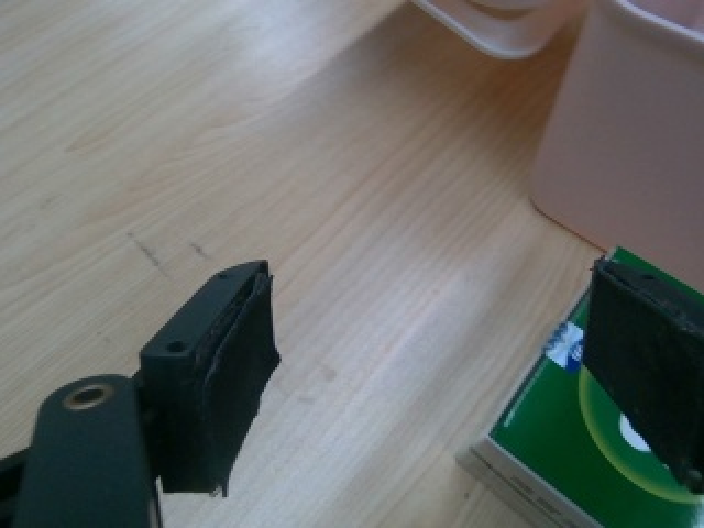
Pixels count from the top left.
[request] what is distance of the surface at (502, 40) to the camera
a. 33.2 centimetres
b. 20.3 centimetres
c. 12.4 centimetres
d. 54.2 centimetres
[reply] b.
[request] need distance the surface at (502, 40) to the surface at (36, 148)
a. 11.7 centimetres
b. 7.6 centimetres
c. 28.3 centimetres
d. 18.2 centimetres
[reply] c.
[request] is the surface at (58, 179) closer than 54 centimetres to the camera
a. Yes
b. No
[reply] a.
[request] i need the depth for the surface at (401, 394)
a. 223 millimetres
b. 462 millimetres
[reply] a.
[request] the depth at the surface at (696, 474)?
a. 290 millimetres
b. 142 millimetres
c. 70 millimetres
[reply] c.
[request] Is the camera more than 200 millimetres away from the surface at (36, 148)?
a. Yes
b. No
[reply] a.
